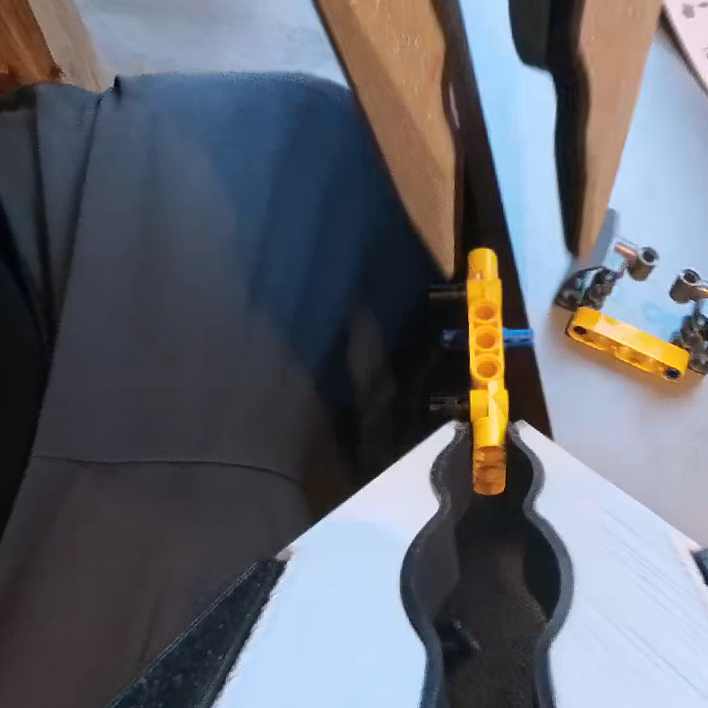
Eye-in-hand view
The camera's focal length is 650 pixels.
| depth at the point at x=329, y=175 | 36.9 cm. |
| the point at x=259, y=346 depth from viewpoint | 31.7 cm. |
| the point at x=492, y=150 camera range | 25.0 cm. |
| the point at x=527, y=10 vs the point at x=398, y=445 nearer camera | The point at x=527, y=10. |
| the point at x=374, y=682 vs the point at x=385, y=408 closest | The point at x=374, y=682. |
